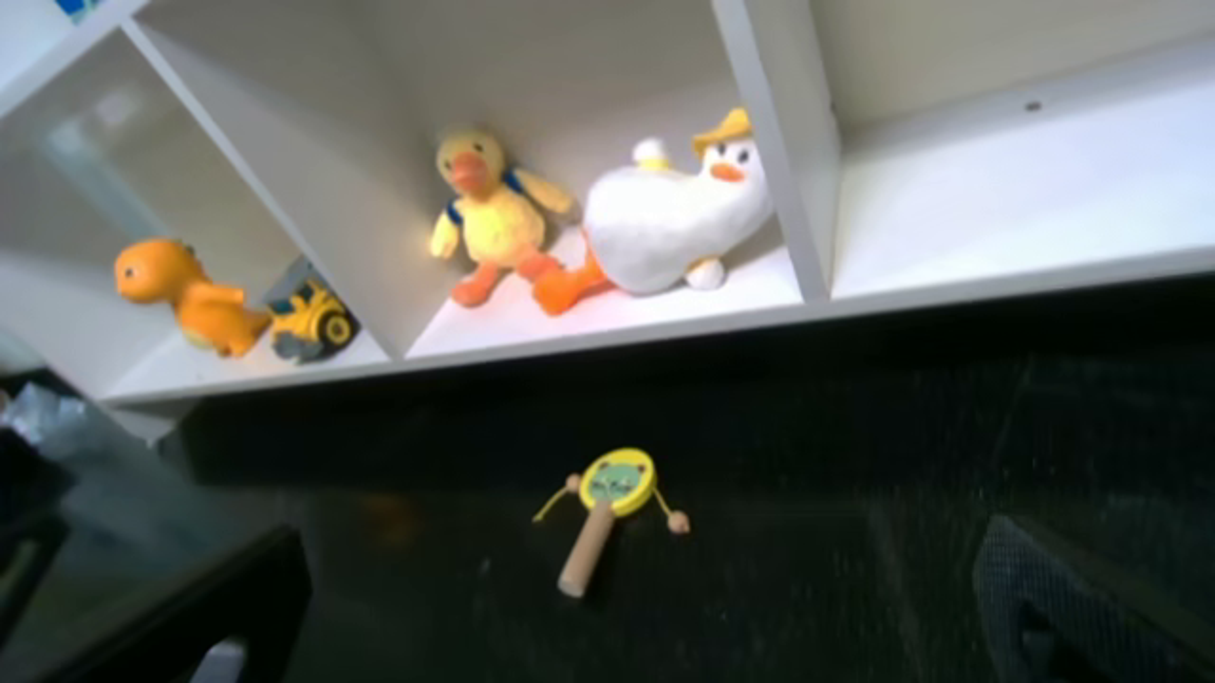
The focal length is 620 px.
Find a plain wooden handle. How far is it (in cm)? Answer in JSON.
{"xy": [589, 547], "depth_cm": 35.9}
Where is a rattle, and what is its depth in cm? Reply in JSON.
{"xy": [614, 486], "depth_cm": 39.2}
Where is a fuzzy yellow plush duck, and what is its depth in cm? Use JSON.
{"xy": [500, 219], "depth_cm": 47.7}
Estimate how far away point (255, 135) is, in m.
0.392
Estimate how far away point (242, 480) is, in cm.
64.1
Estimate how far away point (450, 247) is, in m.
0.504
